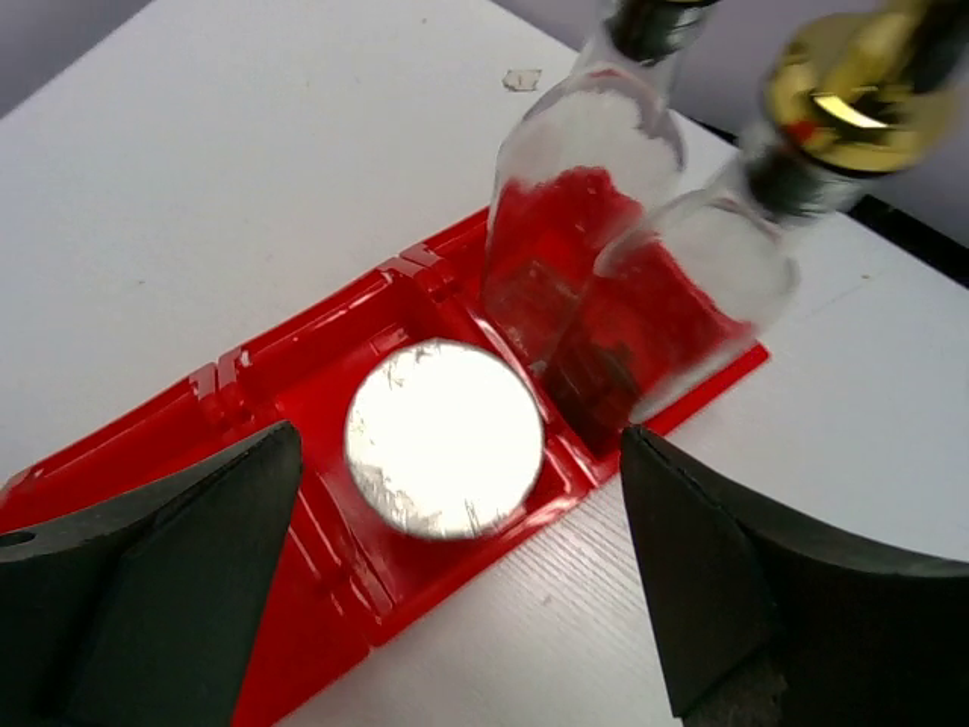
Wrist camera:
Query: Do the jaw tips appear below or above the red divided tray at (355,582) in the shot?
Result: above
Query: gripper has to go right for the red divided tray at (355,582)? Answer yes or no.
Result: no
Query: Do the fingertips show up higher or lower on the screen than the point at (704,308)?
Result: lower
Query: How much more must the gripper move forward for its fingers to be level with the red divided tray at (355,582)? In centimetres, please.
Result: 1.2
